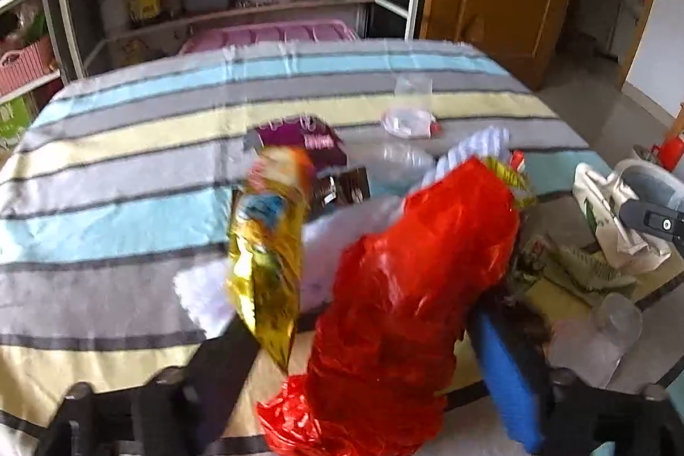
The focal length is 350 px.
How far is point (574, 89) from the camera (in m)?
1.756
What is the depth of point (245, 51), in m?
0.362
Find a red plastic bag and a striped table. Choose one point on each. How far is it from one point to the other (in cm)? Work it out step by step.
Red plastic bag: pixel (405, 312), depth ≈ 9.4 cm
Striped table: pixel (88, 221), depth ≈ 17.6 cm
Difference across the image ≈ 19.4 cm
Depth difference = 17.6 - 9.4 = 8.2 cm
Straight-line distance = sqrt(difference across the image^2 + depth difference^2) = sqrt(19.4^2 + 8.2^2) = 21.1 cm
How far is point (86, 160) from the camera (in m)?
0.217
